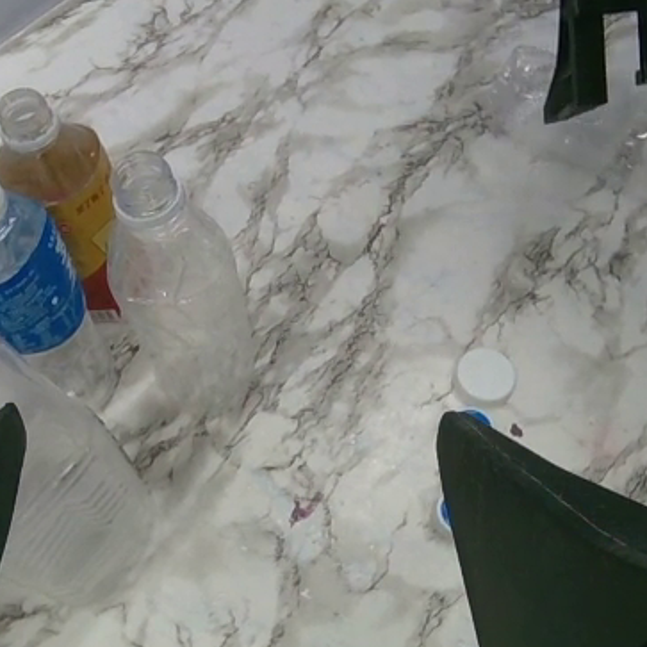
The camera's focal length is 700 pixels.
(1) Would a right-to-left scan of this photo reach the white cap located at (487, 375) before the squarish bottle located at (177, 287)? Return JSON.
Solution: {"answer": "yes"}
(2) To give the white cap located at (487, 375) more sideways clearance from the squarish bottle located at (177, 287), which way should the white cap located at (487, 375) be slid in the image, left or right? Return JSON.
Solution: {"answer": "right"}
